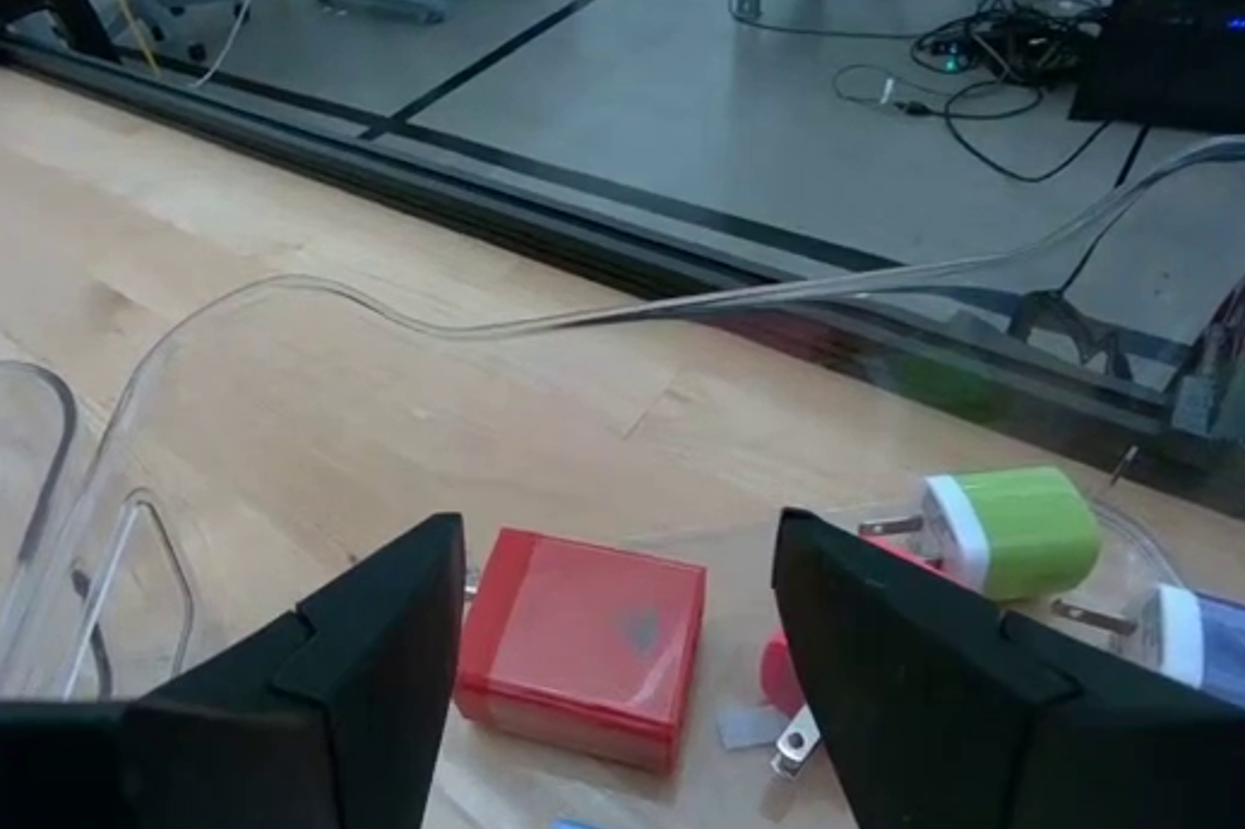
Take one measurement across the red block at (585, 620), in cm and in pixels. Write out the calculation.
Real size ≈ 4.9 cm
Edges: (559, 745), (601, 545)
Size in the image = √((601 - 559)² + (745 - 545)²) = 204 px
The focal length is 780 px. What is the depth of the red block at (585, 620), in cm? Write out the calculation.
Distance = focal length × real size / size in the image = 780 × 4.9 / 204 = 18.7 cm
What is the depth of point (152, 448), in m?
0.288
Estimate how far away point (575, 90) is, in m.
2.262
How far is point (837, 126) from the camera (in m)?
1.950
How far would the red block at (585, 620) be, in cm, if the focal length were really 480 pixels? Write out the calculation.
Distance = focal length × real size / size in the image = 480 × 4.9 / 204 = 11.5 cm
